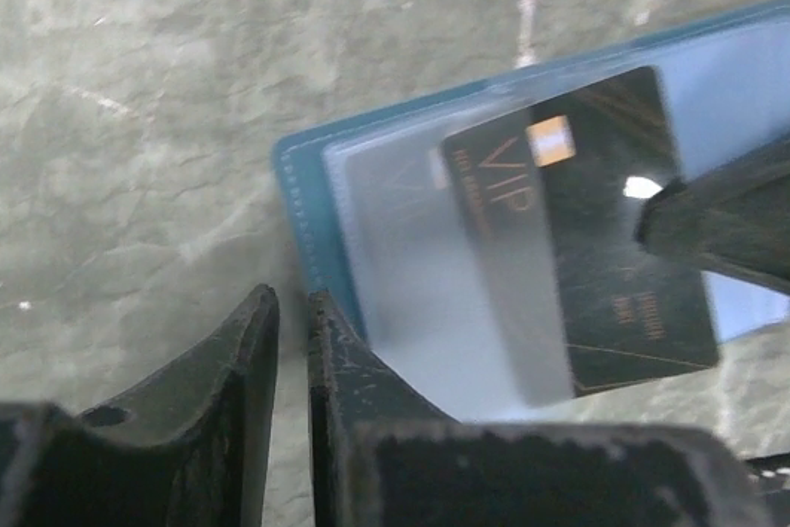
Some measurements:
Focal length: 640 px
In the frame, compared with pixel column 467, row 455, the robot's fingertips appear higher.
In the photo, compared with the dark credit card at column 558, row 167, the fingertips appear lower.
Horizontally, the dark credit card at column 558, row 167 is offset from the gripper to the right.
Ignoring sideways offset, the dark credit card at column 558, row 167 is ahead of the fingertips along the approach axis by 3.3 cm.
